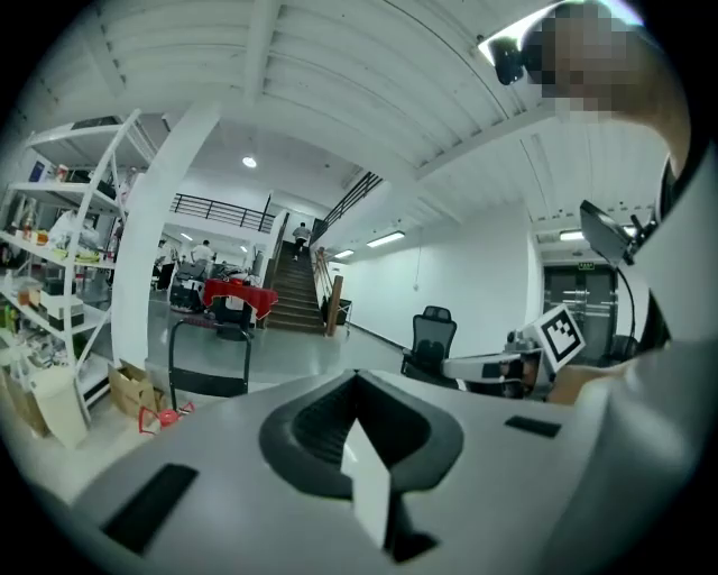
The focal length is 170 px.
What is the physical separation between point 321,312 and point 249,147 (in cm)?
624.8

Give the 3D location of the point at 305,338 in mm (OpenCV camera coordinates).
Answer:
(-890, 920, 2907)

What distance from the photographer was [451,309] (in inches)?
97.31

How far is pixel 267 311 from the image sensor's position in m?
2.127

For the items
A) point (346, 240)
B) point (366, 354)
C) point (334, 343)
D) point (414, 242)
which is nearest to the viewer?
point (366, 354)

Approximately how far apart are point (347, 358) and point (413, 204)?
8.823 ft

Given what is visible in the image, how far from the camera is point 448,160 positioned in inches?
55.48

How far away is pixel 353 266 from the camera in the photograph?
19.156ft

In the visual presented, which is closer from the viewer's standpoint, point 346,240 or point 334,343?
point 334,343

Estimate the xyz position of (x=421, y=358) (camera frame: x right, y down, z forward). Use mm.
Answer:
(741, 808, 1763)

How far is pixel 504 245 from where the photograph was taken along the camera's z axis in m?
1.868

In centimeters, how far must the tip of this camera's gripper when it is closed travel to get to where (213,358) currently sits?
205.2

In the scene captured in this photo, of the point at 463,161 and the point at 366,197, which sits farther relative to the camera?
the point at 366,197

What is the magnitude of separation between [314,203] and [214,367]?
8.198m

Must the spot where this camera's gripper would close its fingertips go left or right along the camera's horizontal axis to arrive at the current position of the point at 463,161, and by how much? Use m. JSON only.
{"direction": "right", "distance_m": 1.104}

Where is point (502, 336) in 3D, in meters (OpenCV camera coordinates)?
(1.853, 0.622, 1.715)

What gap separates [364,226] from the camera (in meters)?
3.582

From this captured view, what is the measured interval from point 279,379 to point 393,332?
2678 millimetres

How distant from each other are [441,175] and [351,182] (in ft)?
17.072

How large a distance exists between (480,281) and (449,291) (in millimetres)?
549

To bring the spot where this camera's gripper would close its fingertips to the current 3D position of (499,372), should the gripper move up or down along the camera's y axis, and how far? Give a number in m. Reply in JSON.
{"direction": "down", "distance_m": 0.055}

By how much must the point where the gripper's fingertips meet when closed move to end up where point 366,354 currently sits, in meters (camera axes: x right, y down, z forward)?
(0.168, 1.045, 2.554)

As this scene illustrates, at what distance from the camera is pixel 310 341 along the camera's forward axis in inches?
108.54

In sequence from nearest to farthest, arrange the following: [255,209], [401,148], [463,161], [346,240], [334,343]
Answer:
[463,161] < [401,148] < [334,343] < [346,240] < [255,209]

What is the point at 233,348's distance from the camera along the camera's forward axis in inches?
69.23

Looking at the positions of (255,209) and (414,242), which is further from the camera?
(255,209)

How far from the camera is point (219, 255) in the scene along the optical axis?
6.355 m
